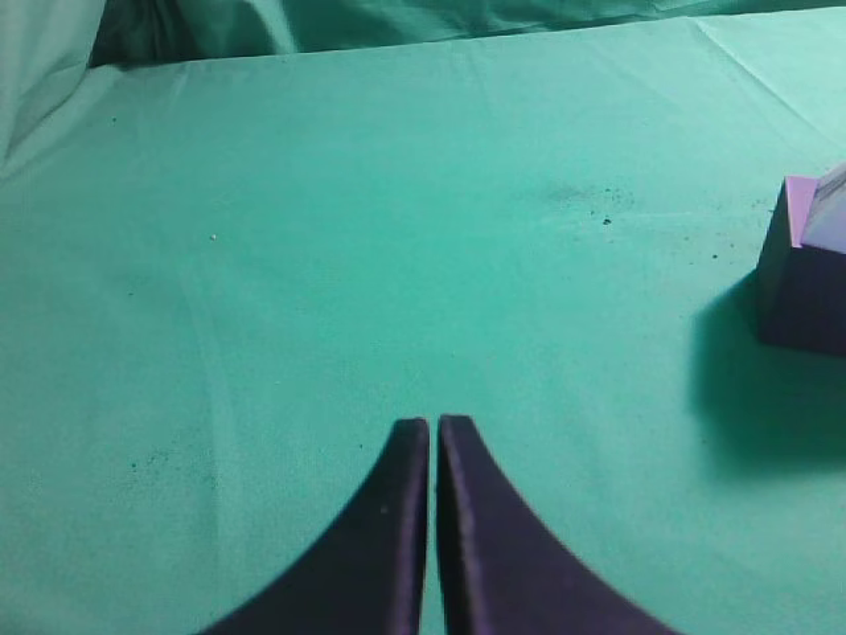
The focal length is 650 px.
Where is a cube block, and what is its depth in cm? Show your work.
Pixel: (803, 295)
Endpoints: (800, 176), (800, 349)
Span in the image = 349 − 176 = 173 px
True span ≈ 8.7 cm
Distance = focal length × true span ÷ span in the image = 650 × 8.7 ÷ 173 = 32.7 cm
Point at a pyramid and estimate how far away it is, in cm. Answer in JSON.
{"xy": [829, 213], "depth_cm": 29.1}
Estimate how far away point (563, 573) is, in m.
0.072
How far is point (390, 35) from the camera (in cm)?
68.3
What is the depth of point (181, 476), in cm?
28.9
